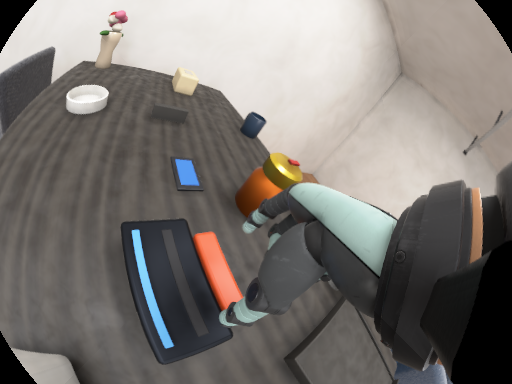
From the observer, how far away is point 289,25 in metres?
0.948

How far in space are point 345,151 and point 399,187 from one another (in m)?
1.170

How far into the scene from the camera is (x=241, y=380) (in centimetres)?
15.4

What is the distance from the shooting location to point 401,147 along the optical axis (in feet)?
6.834

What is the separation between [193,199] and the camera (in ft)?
1.178

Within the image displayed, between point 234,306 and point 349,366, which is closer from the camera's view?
point 234,306

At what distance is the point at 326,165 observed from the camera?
3.134m

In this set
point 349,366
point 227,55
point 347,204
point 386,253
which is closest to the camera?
point 386,253

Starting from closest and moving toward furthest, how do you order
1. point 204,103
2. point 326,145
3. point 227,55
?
point 204,103 < point 227,55 < point 326,145

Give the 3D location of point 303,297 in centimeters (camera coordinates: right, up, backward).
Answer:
(10.7, -23.7, -33.5)

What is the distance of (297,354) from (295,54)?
6.044 feet

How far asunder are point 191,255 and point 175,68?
1.300 meters

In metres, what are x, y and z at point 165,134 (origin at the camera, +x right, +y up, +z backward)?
(-0.264, 0.168, -0.447)

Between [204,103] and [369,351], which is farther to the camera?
[204,103]

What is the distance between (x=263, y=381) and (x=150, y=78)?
3.839 ft

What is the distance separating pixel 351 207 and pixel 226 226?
0.321m

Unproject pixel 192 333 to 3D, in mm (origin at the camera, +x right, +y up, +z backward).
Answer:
(-68, -152, -137)

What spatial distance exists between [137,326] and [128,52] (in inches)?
53.89

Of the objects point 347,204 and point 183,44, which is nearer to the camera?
point 347,204

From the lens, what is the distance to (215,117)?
71.8 cm

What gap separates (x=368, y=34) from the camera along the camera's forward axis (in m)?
1.134

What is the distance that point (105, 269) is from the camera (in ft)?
0.553

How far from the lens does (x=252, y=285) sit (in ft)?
0.303
